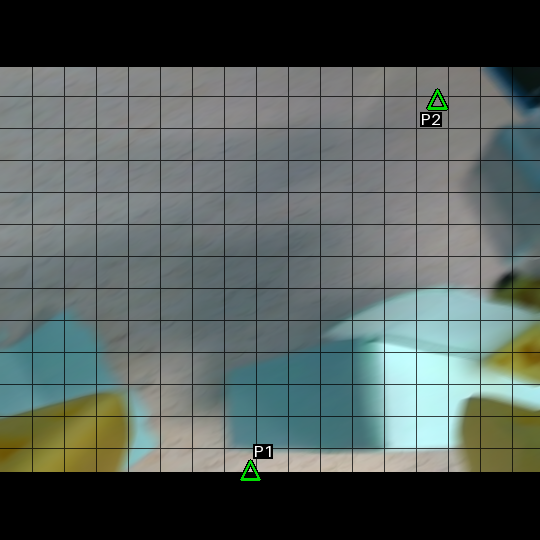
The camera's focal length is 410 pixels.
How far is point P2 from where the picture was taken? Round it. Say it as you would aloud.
Twenty-one inches

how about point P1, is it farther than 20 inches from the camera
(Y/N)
N

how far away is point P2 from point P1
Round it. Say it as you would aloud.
Twenty inches

